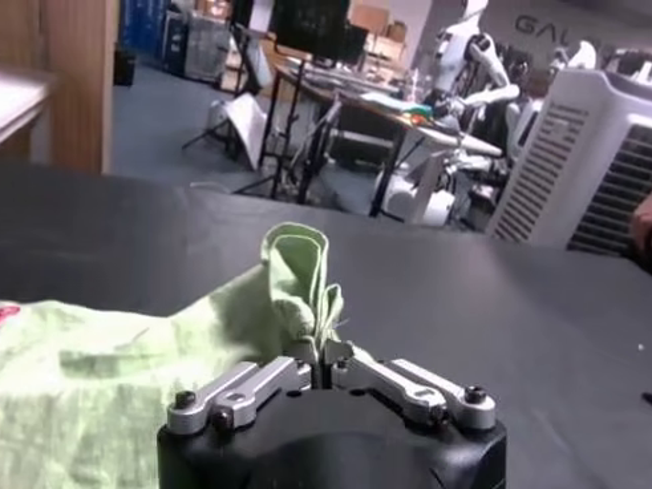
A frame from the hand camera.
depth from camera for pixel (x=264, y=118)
~348.6cm
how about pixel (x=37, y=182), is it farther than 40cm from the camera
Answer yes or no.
Yes
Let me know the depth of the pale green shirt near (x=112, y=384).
~25.1cm
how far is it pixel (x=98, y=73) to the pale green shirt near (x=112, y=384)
~86.2cm
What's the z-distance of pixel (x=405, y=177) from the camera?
~315.8cm
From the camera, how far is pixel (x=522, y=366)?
~45.8cm
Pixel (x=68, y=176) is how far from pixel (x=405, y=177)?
~279.8cm
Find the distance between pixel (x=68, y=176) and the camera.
~53.5cm
